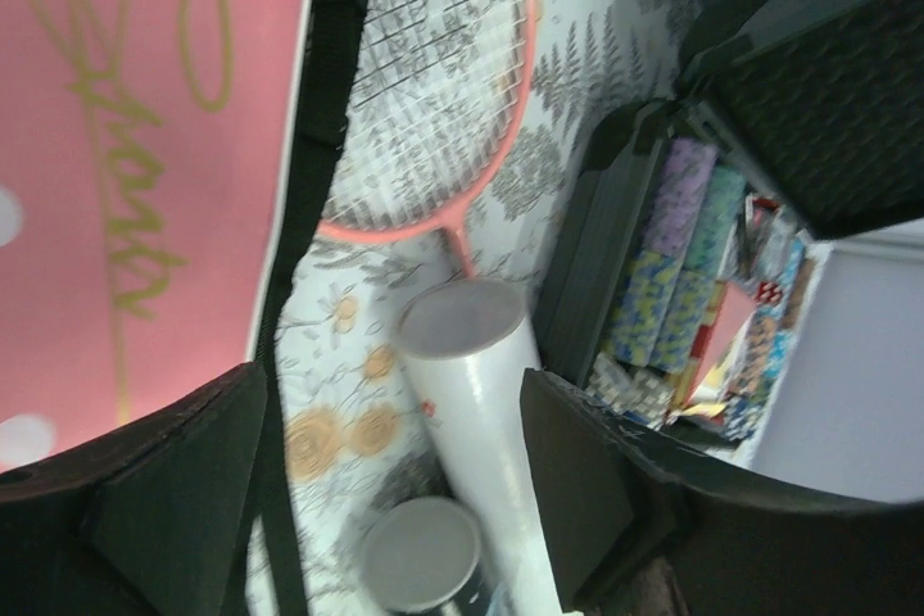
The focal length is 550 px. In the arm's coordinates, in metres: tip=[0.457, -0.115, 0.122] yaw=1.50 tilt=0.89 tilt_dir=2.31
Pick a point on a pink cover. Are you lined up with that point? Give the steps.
Pink cover: pixel (71, 122)
Spot straight below the gripper: (280, 329)
Error right in the picture: about -0.055 m
Error up in the picture: about 0.067 m
Picture right, in the arm's axes = (cos(yaw), sin(yaw)) = (cos(1.50), sin(1.50)) = (0.071, 0.997)
Picture up, in the arm's axes = (-sin(yaw), cos(yaw)) = (-0.997, 0.071)
Move = error right * picture right + error up * picture up = -0.055 * (0.071, 0.997) + 0.067 * (-0.997, 0.071) = (-0.071, -0.050) m
New position = tip + move = (0.457, -0.115) + (-0.071, -0.050) = (0.386, -0.165) m
Length of the move = sqrt((-0.071)^2 + (-0.050)^2) = 0.087 m
Lined up (within 0.02 m)? 0.087 >= 0.02, so no
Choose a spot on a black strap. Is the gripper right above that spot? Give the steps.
Black strap: pixel (335, 26)
Spot straight below the gripper: (280, 329)
Error right in the picture: about 0.046 m
Error up in the picture: about 0.109 m
Picture right, in the arm's axes = (cos(yaw), sin(yaw)) = (cos(1.50), sin(1.50)) = (0.071, 0.997)
Picture up, in the arm's axes = (-sin(yaw), cos(yaw)) = (-0.997, 0.071)
Move = error right * picture right + error up * picture up = 0.046 * (0.071, 0.997) + 0.109 * (-0.997, 0.071) = (-0.105, 0.054) m
New position = tip + move = (0.457, -0.115) + (-0.105, 0.054) = (0.352, -0.061) m
Length of the move = sqrt((-0.105)^2 + 0.054^2) = 0.118 m
Lined up (within 0.02 m)? 0.118 >= 0.02, so no
